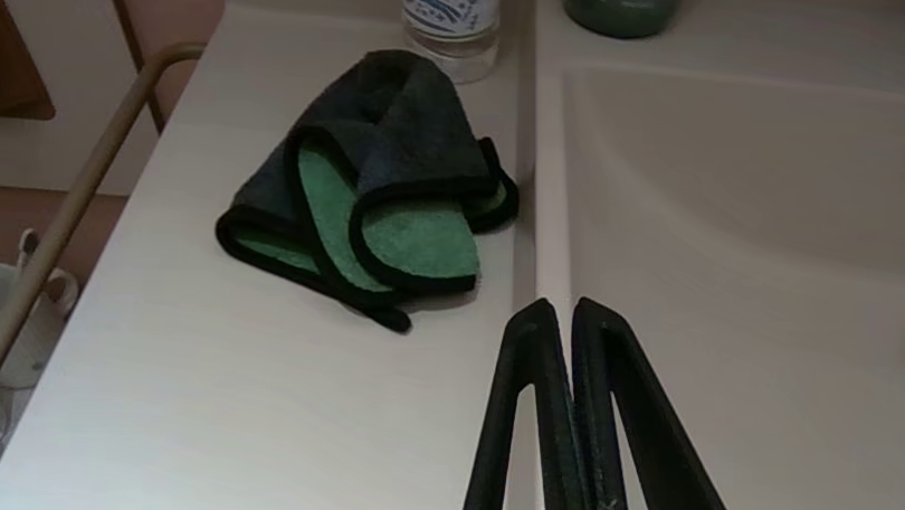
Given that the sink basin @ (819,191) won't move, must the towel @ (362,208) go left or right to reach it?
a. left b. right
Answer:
b
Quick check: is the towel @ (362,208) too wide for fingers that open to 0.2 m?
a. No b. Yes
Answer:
a
